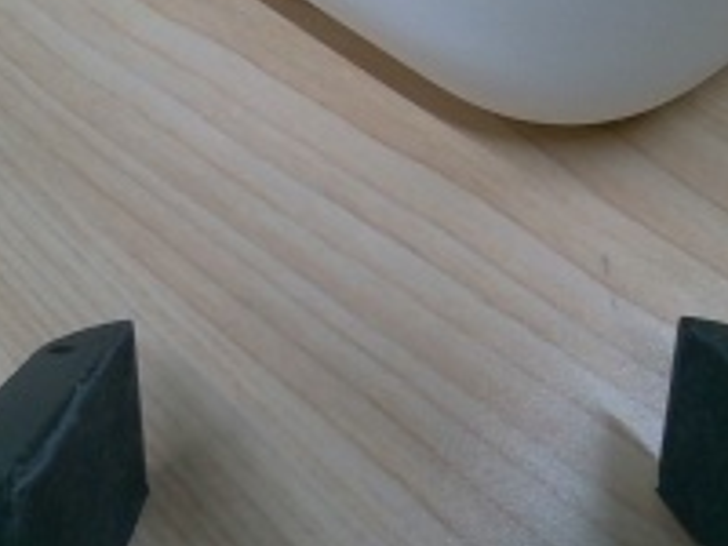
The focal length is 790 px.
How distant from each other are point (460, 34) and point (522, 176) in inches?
1.03

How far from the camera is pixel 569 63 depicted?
0.117 metres

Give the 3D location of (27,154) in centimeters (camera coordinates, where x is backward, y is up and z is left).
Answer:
(-13.2, 2.0, 5.7)

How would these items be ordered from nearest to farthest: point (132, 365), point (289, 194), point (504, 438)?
point (132, 365)
point (504, 438)
point (289, 194)

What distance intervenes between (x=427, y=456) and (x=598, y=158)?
6.1 cm

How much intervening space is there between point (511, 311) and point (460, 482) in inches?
1.10

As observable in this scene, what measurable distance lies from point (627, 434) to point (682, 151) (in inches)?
2.14

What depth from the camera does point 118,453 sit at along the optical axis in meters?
0.079

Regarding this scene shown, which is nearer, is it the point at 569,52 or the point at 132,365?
the point at 132,365

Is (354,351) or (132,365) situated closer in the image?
(132,365)

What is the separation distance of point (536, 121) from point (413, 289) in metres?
0.041

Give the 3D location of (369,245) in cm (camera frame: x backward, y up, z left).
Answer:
(-12.4, 0.4, -0.1)

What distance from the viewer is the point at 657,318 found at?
0.388 ft

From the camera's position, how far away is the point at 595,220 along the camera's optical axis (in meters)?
0.128

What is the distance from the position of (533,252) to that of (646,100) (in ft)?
0.097

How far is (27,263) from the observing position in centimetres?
12.0

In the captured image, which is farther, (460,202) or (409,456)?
(460,202)

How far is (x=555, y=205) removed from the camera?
0.424 ft

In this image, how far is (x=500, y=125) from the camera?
0.455 ft

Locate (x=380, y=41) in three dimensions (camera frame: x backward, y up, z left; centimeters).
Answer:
(-13.4, 3.8, -0.3)

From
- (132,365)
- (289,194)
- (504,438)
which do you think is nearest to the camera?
(132,365)

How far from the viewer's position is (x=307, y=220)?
12.6cm

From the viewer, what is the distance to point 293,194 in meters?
0.129
